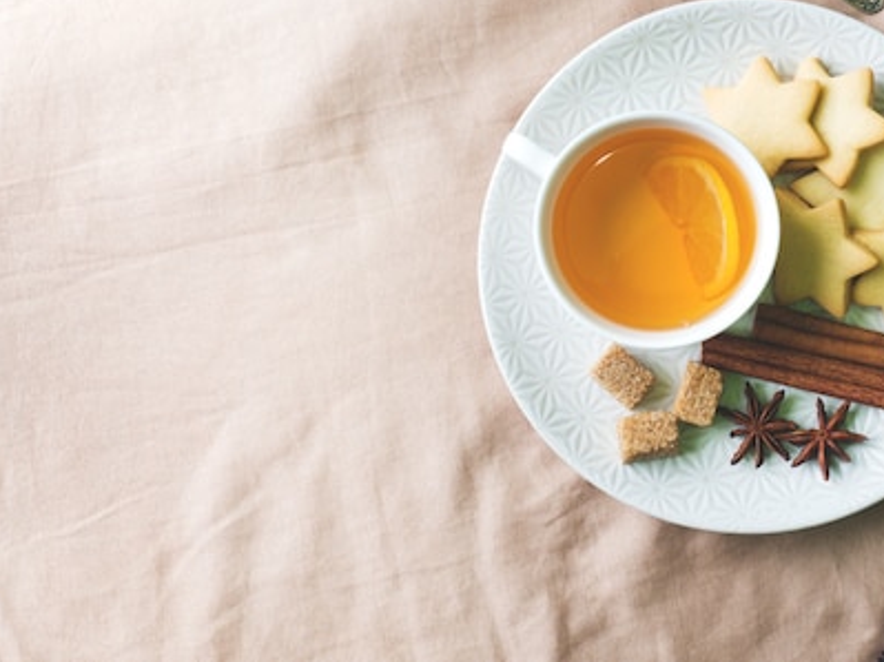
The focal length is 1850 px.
Physically, the lemon slice is about 5.2 centimeters in length.
The distance from the camera to the white ceramic plate is 68.2 centimeters.
Relative to the camera, the lemon slice sits at a depth of 67.7 centimeters.
The width across the white teacup works out to 8.6 centimeters.
